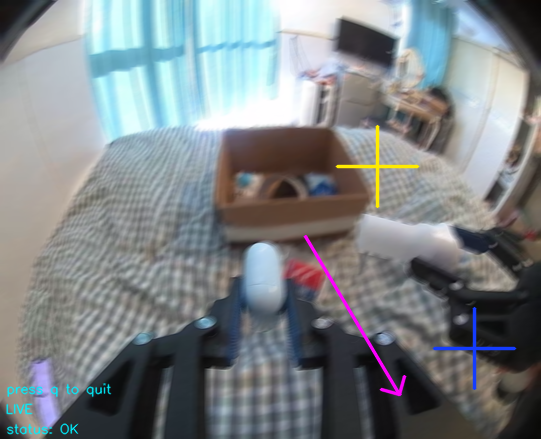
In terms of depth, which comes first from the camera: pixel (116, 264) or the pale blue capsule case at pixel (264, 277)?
the pale blue capsule case at pixel (264, 277)

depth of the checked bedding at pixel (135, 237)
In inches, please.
about 13.0 in

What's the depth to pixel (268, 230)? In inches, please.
about 11.5 in

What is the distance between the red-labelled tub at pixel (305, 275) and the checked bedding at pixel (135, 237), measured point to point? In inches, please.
about 11.7 in

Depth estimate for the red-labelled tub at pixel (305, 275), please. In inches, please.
about 10.0 in

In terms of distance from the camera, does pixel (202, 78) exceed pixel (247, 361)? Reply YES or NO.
YES

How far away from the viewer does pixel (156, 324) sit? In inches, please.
about 9.0 in

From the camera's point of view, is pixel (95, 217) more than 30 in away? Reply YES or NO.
NO

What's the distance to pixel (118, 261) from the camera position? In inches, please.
about 11.7 in

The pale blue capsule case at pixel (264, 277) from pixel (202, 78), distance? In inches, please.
about 95.4 in

